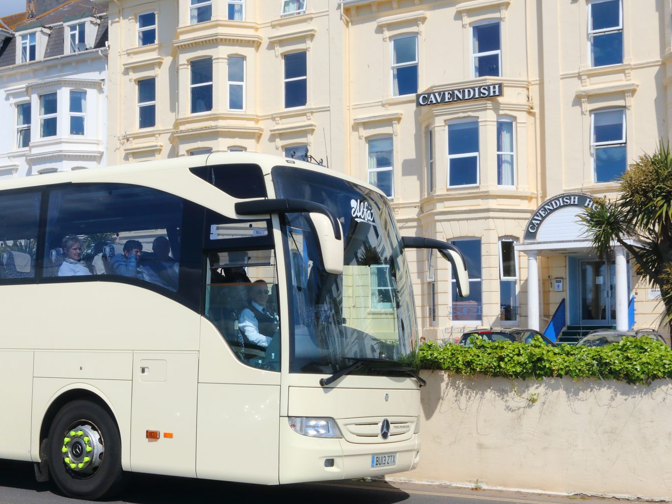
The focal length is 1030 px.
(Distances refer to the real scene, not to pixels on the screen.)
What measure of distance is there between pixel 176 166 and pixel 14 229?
2.39m

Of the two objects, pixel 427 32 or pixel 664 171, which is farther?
pixel 427 32

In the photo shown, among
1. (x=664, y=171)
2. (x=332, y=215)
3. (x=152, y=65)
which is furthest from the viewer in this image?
(x=152, y=65)

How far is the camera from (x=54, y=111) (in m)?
38.2

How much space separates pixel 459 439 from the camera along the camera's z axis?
1195cm

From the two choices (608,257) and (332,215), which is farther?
(608,257)

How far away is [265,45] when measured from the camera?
34557mm

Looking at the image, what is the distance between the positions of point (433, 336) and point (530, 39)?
9.07 meters

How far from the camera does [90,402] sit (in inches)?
426

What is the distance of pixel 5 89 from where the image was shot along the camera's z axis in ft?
129

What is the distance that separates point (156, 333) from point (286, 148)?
79.4 feet

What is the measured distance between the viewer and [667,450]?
1083cm

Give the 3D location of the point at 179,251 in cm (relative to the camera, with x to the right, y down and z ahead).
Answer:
(-155, 0, 1017)

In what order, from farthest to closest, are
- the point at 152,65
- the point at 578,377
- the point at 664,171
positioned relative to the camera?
the point at 152,65 > the point at 664,171 > the point at 578,377

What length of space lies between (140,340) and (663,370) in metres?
5.28

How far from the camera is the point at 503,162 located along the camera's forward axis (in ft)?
100

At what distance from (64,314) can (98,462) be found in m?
1.61

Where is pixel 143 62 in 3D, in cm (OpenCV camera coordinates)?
(-688, -680, 3642)

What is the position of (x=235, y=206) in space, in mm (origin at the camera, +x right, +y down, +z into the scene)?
(-960, -432, 9811)

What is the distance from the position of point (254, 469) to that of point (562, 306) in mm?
20502

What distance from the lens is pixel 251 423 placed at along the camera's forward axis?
9595 millimetres

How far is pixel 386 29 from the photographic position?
1294 inches

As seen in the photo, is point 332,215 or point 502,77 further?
point 502,77
